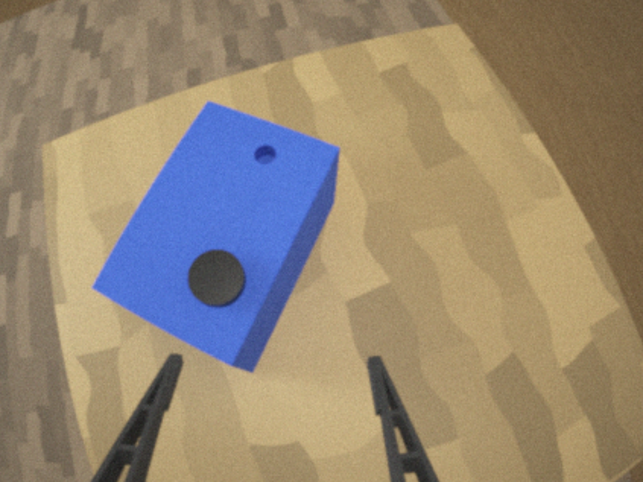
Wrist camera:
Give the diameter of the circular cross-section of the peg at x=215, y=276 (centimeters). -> 2.5
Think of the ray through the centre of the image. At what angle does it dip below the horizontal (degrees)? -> 70
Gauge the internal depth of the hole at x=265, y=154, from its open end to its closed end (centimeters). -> 1.0
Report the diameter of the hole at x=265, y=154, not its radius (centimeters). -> 1.1
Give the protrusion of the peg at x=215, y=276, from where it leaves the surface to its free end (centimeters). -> 0.7
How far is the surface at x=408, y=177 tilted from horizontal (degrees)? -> 0
